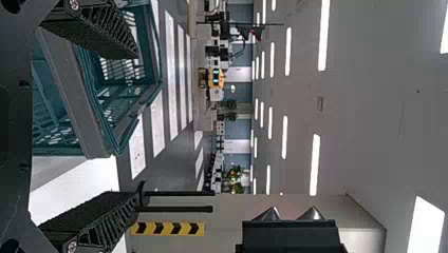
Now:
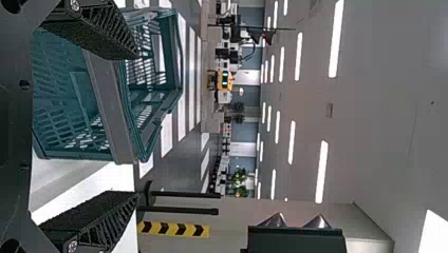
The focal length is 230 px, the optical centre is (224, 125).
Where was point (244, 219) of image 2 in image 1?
[240, 215]
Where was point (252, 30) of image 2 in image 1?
[241, 26]
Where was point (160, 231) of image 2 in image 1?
[155, 231]
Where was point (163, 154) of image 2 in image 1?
[155, 154]
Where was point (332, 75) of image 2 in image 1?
[321, 68]
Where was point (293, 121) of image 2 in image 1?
[285, 116]
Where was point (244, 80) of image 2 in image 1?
[236, 77]
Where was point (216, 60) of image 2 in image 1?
[206, 58]
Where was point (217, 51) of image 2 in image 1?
[207, 48]
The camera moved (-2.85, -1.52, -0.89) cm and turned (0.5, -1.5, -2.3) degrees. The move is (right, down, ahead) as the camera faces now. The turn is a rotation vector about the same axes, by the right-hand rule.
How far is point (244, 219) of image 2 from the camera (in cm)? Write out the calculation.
Same point in image 1: (240, 215)
Lens distortion: small
Without the rotation = (240, 215) rotated by (-0.5, 1.5, 2.3) degrees = (242, 218)
Parallax in x = 242 − 244 = -2 px, too small to triangulate
Estimated depth ≈ 266.9 cm
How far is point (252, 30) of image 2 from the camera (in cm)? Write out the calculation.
Same point in image 1: (241, 26)
Lens distortion: small
Without the rotation = (241, 26) rotated by (-0.5, 1.5, 2.3) degrees = (251, 29)
Parallax in x = 251 − 252 = -1 px, too small to triangulate
Estimated depth ≈ 614.5 cm
